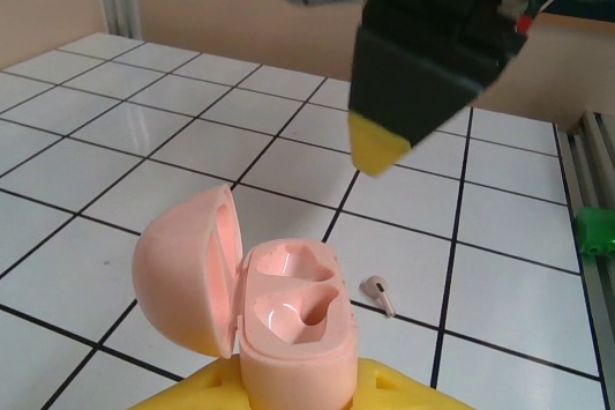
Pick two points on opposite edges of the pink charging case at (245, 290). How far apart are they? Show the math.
Actual span ≈ 4.5 cm
Endpoints: (169, 210), (351, 401)
Apparent span = √((351 - 169)² + (401 - 210)²) = 264 px
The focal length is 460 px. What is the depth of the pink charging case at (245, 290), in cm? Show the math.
Depth = focal length × actual span / apparent span = 460 × 4.5 / 264 = 7.8 cm
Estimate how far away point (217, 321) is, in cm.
7.0
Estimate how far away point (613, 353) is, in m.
0.30
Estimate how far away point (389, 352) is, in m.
0.29
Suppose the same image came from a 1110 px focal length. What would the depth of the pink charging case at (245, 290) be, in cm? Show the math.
Depth = focal length × actual span / apparent span = 1110 × 4.5 / 264 = 18.9 cm
